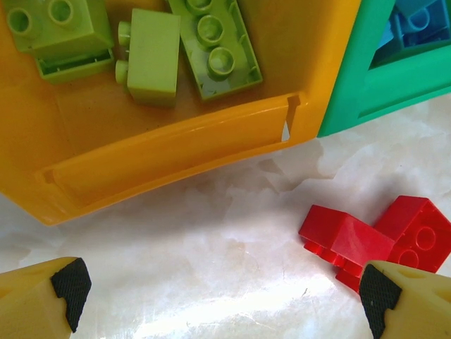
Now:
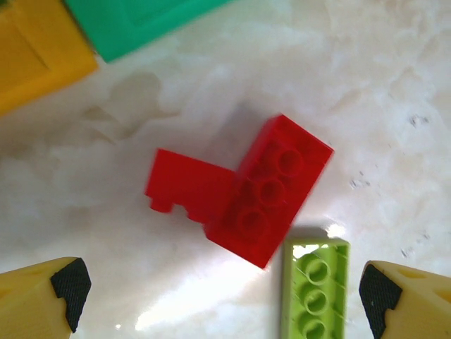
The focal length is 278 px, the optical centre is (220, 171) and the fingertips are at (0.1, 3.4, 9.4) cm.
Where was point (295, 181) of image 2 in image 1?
[427, 255]
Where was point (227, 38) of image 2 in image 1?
[378, 124]
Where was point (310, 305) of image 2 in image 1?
out of view
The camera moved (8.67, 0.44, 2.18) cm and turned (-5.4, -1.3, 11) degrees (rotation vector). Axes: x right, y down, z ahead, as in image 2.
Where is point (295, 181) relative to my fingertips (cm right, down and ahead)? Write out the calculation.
In image 1: (427, 255)
Lens distortion: small
Corrected for the turn = (427, 255) rotated by (5.4, 1.3, -11) degrees = (443, 187)
Disparity in x = 443 - 295 = 148 px
Pixels from centre = 443 - 220 = 223 px
Depth = (focal length × move right - pixels from centre × move ahead) / disparity = (278 × 8.67 - 223 × 2.18) / 148 = (2410.26 - 486.14) / 148 = 1924.12 / 148 = 13.0 cm
Right of the camera = (x - centre x) × depth / focal length = (295 - 220) × 13.0 / 278 = 3.5 cm
Down from the camera = (y - centre y) × depth / focal length = (181 - 171) × 13.0 / 278 = 0.5 cm
Offset = (right, down, depth) - fingertips = (3.5, 0.5, 13.0) - (0.1, 3.4, 9.4) = (3.4, -2.9, 3.6) cm
Would closing now pinch that exact spot? no
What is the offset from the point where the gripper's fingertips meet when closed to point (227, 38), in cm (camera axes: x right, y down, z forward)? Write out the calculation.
In image 1: (378, 124)
Lens distortion: small
Corrected for the turn = (378, 124) rotated by (5.4, 1.3, -11) degrees = (376, 64)
Disparity in x = 376 - 227 = 149 px
Pixels from centre = 376 - 220 = 156 px
Depth = (focal length × move right - pixels from centre × move ahead) / disparity = (278 × 8.67 - 156 × 2.18) / 149 = (2410.26 - 340.08) / 149 = 2070.18 / 149 = 13.9 cm
Right of the camera = (x - centre x) × depth / focal length = (227 - 220) × 13.9 / 278 = 0.3 cm
Down from the camera = (y - centre y) × depth / focal length = (38 - 171) × 13.9 / 278 = -6.7 cm
Offset = (right, down, depth) - fingertips = (0.3, -6.7, 13.9) - (0.1, 3.4, 9.4) = (0.2, -10.1, 4.5) cm
Would closing now pinch that exact spot? no
